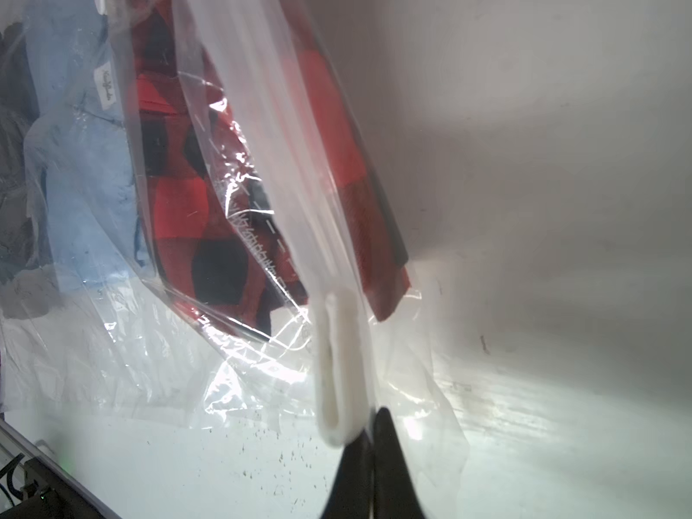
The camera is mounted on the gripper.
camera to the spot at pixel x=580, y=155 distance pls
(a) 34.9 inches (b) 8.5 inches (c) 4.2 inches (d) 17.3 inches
(c) 4.2 inches

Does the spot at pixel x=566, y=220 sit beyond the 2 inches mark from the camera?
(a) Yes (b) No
(a) Yes

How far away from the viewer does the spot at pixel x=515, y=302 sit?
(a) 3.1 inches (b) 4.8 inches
(b) 4.8 inches

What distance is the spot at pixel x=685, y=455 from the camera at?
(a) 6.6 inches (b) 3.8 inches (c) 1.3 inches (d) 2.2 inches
(b) 3.8 inches

